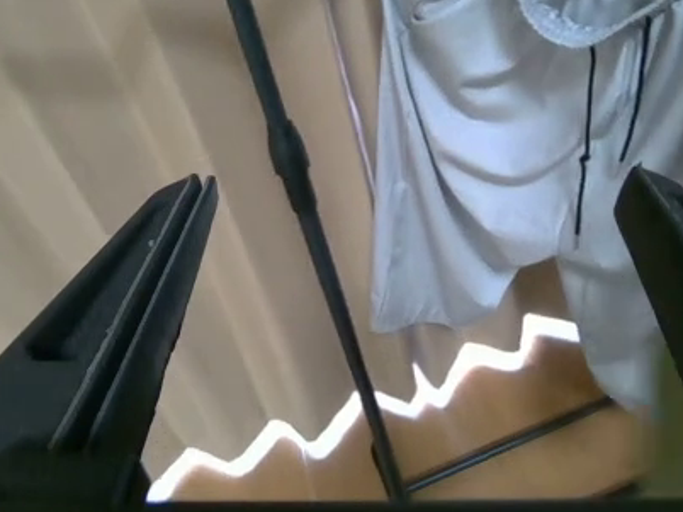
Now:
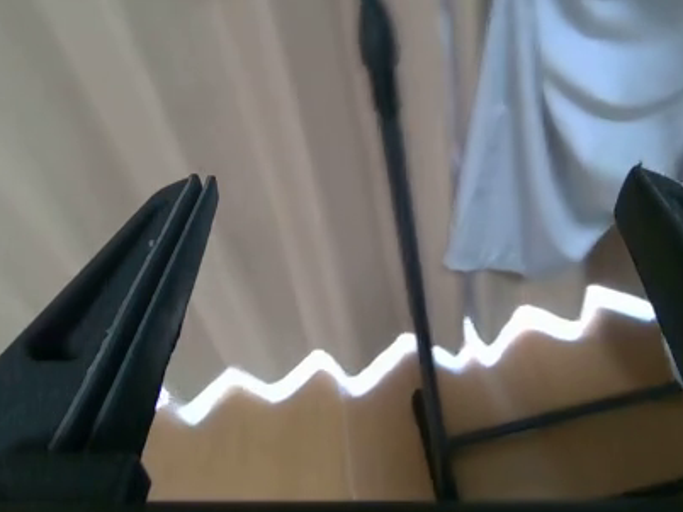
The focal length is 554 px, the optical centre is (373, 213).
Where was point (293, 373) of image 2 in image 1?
[253, 445]
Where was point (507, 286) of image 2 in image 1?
[445, 331]
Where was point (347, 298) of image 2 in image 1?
[297, 364]
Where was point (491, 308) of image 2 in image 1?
[436, 352]
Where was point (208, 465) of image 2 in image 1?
out of view
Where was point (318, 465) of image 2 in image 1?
out of view
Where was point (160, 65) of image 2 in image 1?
[86, 177]
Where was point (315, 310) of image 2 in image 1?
[267, 380]
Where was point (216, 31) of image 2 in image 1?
[138, 140]
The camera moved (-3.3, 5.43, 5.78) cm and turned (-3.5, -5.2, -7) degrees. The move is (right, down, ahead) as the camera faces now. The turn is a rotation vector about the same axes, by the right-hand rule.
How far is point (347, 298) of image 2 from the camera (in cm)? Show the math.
Match in image 1: (297, 364)
Lens distortion: small
Without the rotation = (297, 364) rotated by (3.5, 5.2, 7) degrees = (333, 320)
Shift in y = 320 - 298 = 22 px
Pixels from centre = 320 - 213 = 107 px
Depth = (focal length × move down - pixels from centre × move ahead) / shift = (554 × 5.43 - 107 × 5.78) / 22 = (3008.22 - 618.46) / 22 = 2389.76 / 22 = 108.6 cm
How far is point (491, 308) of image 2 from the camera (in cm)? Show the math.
Match in image 1: (436, 352)
Lens distortion: small
Without the rotation = (436, 352) rotated by (3.5, 5.2, 7) degrees = (471, 328)
Shift in x = 471 - 491 = -20 px
Pixels from centre = 471 - 373 = 98 px
Depth = (focal length × move right - pixels from centre × move ahead) / shift = (554 × (-3.3) - 98 × 5.78) / (-20) = (-1828.2 - 566.44) / (-20) = -2394.64 / (-20) = 119.7 cm
